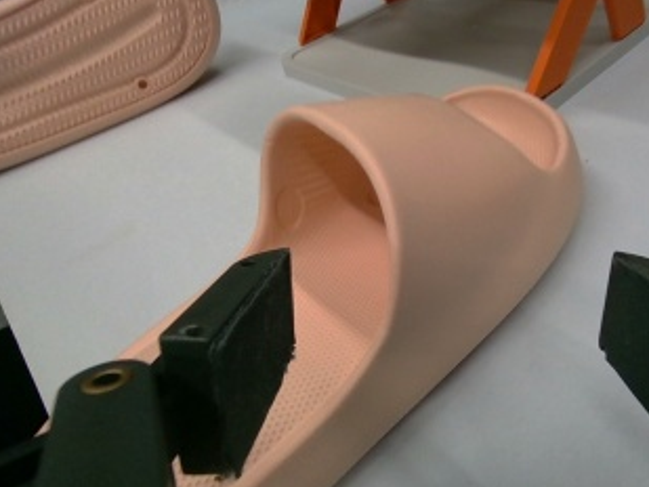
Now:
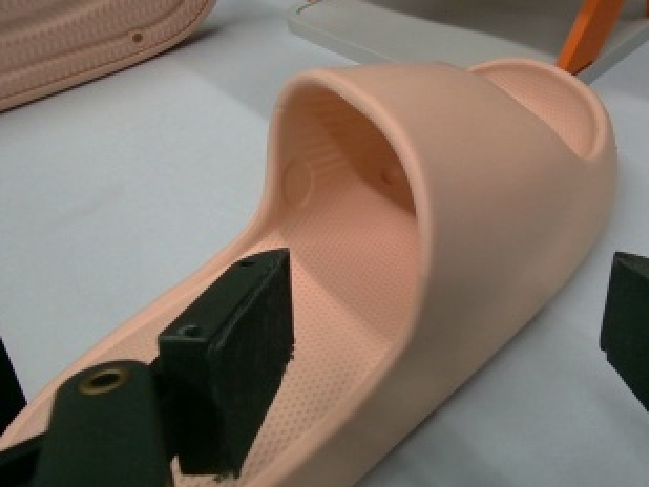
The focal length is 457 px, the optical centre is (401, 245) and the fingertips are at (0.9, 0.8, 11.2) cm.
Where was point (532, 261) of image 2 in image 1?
[499, 264]
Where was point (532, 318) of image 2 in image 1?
[506, 316]
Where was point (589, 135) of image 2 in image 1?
[552, 150]
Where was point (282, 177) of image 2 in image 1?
[274, 203]
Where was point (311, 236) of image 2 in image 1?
[303, 255]
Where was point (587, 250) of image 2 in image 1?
[555, 253]
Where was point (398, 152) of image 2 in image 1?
[367, 172]
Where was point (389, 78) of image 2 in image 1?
[363, 110]
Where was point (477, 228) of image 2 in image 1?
[443, 236]
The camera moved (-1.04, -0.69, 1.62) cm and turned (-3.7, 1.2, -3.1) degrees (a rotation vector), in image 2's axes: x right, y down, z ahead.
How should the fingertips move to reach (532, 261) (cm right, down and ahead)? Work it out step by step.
In image 1: (499, 264)
Lens distortion: small
Without the rotation = (499, 264) rotated by (3.7, -1.2, 3.1) degrees = (489, 239)
Shift in x = 489 - 532 = -43 px
Pixels from centre = 489 - 401 = 88 px
Depth = (focal length * move right - pixels from centre * move ahead) / shift = (457 * (-1.04) - 88 * 1.62) / (-43) = (-475.28 - 142.56) / (-43) = -617.84 / (-43) = 14.4 cm
Right of the camera = (x - centre x) * depth / focal length = (532 - 401) * 14.4 / 457 = 4.1 cm
Down from the camera = (y - centre y) * depth / focal length = (261 - 245) * 14.4 / 457 = 0.5 cm
From the fingertips = (right, down, depth) - fingertips = (4.1, 0.5, 14.4) - (0.9, 0.8, 11.2) = (3.2, -0.3, 3.2) cm
Between the fingers? no
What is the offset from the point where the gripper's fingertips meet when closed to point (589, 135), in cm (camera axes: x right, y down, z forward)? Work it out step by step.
In image 1: (552, 150)
Lens distortion: small
Without the rotation = (552, 150) rotated by (3.7, -1.2, 3.1) degrees = (549, 128)
Shift in x = 549 - 589 = -40 px
Pixels from centre = 549 - 401 = 148 px
Depth = (focal length * move right - pixels from centre * move ahead) / shift = (457 * (-1.04) - 148 * 1.62) / (-40) = (-475.28 - 239.76) / (-40) = -715.04 / (-40) = 17.9 cm
Right of the camera = (x - centre x) * depth / focal length = (589 - 401) * 17.9 / 457 = 7.4 cm
Down from the camera = (y - centre y) * depth / focal length = (135 - 245) * 17.9 / 457 = -4.3 cm
From the fingertips = (right, down, depth) - fingertips = (7.4, -4.3, 17.9) - (0.9, 0.8, 11.2) = (6.5, -5.1, 6.7) cm
Between the fingers? no
